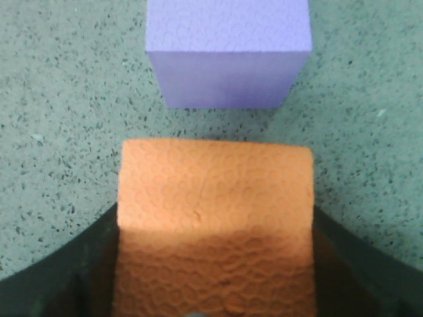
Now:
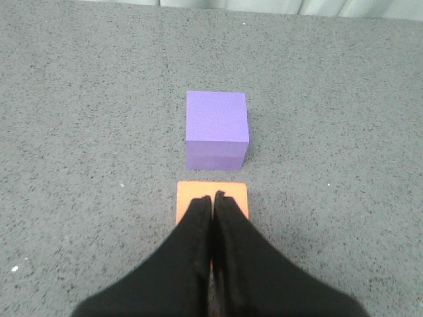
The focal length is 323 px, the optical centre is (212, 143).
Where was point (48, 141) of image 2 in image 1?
out of view
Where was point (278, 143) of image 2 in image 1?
[360, 47]
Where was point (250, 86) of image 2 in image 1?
out of view
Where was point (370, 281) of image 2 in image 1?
out of view
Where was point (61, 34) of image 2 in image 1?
out of view
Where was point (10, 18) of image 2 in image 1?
out of view
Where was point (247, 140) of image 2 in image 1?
[307, 45]
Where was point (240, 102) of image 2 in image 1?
out of view
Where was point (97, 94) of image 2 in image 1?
out of view
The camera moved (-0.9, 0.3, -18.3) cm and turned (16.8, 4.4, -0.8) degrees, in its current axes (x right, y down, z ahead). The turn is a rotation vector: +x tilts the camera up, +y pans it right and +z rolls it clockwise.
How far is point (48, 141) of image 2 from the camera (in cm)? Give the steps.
In image 1: out of view, so can't triangulate
Depth ~ 35.9 cm
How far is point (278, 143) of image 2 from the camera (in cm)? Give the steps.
In image 1: (360, 47)
Lens distortion: small
Corrected for the turn = (360, 47) rotated by (-16.8, -4.4, 0.8) degrees = (326, 148)
Shift in x = 326 - 278 = 48 px
Pixels from centre = 326 - 212 = 114 px
Depth = (focal length * move right - pixels from centre * move ahead) / shift = (323 * (-0.9) - 114 * (-18.3)) / 48 = (-290.7 - (-2086.2)) / 48 = 1795.5 / 48 = 37.4 cm
